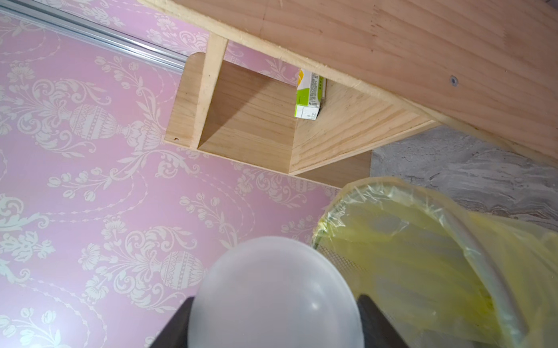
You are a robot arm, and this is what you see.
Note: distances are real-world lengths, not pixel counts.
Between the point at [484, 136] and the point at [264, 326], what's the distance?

I get 28.9 centimetres.

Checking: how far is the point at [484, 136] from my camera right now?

The depth is 26.9 centimetres.

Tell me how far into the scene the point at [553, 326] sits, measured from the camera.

That's 12.7 centimetres.

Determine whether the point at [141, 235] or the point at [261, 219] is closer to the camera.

The point at [141, 235] is closest.

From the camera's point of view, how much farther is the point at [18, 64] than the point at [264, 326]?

51.1 centimetres behind.

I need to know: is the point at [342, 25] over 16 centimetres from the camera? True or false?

True

